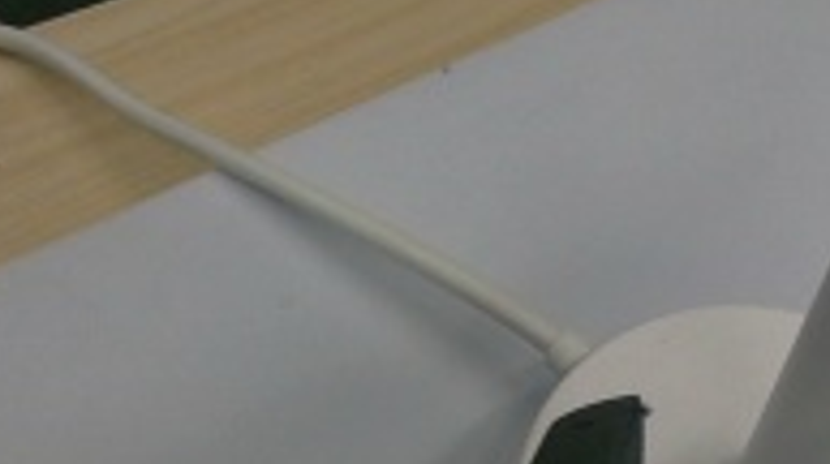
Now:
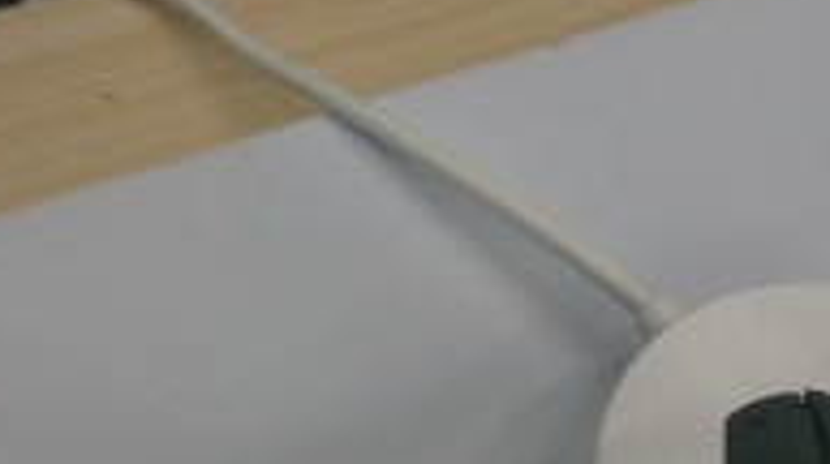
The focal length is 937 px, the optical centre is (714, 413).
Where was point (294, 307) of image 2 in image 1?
[206, 377]
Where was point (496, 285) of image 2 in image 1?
[407, 332]
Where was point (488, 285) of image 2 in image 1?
[398, 333]
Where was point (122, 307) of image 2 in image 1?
[31, 397]
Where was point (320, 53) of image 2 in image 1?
[205, 97]
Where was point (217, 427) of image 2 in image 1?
out of view
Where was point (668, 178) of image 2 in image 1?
[569, 200]
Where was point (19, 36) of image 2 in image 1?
out of view
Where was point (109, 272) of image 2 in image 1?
[13, 363]
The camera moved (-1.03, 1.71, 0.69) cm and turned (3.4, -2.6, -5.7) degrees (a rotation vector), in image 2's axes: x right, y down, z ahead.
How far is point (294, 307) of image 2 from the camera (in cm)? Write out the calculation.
In image 1: (206, 377)
Lens distortion: small
With the camera's turn undone = (206, 377) rotated by (-3.4, 2.6, 5.7) degrees = (264, 386)
Shift in y = 386 − 307 = 79 px
Pixels from centre = 386 − 413 = -27 px
Depth = (focal length × move down − pixels from centre × move ahead) / shift = (937 × 1.71 − (-27) × 0.69) / 79 = (1602.27 − (-18.63)) / 79 = 1620.9 / 79 = 20.5 cm
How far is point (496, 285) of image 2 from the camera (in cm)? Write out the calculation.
In image 1: (407, 332)
Lens distortion: small
With the camera's turn undone = (407, 332) rotated by (-3.4, 2.6, 5.7) degrees = (461, 361)
Shift in y = 361 − 285 = 76 px
Pixels from centre = 361 − 413 = -52 px
Depth = (focal length × move down − pixels from centre × move ahead) / shift = (937 × 1.71 − (-52) × 0.69) / 76 = (1602.27 − (-35.88)) / 76 = 1638.15 / 76 = 21.6 cm
